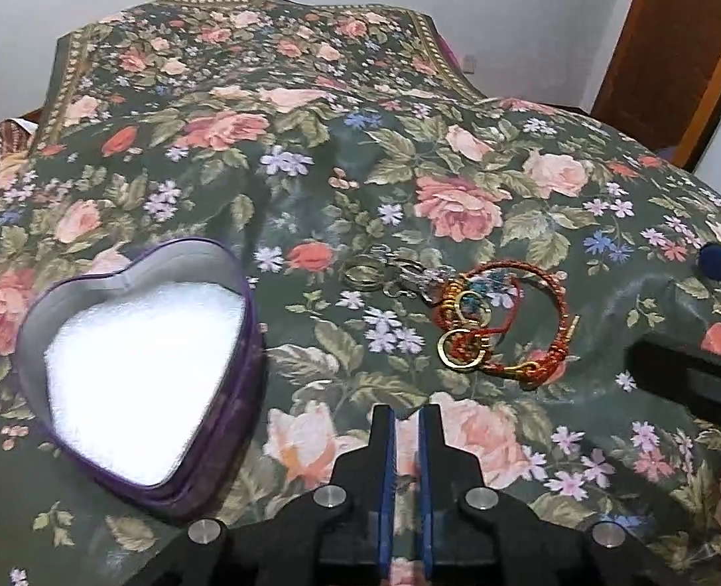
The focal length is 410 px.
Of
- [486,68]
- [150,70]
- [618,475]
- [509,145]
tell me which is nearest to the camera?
[618,475]

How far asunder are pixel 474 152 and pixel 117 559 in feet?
0.956

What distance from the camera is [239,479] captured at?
127mm

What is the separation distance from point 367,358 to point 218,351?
0.063 m

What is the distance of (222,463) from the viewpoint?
0.402 ft

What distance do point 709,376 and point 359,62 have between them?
0.699m

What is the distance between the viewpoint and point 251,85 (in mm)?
296

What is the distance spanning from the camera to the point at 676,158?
37.49 inches

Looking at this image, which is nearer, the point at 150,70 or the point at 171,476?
the point at 171,476

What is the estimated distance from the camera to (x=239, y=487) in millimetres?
125

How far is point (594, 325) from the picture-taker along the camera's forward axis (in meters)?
0.161

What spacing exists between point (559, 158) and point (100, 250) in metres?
0.274

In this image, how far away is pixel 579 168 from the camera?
21.9 centimetres

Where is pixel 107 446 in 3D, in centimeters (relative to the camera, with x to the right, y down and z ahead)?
(-8.1, 4.5, 10.3)

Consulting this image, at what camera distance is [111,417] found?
0.112 meters

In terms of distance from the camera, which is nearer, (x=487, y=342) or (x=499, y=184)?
(x=487, y=342)

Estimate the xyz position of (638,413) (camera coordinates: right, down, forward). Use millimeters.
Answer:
(114, 49, 135)

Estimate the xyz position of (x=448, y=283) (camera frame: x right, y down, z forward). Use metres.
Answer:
(0.043, -0.005, 0.197)

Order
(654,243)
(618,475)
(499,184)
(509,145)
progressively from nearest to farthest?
1. (618,475)
2. (654,243)
3. (499,184)
4. (509,145)

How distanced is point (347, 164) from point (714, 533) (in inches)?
10.68

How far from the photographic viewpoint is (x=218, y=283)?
0.150m

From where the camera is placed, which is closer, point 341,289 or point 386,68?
point 341,289

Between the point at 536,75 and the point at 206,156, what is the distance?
6.909 ft
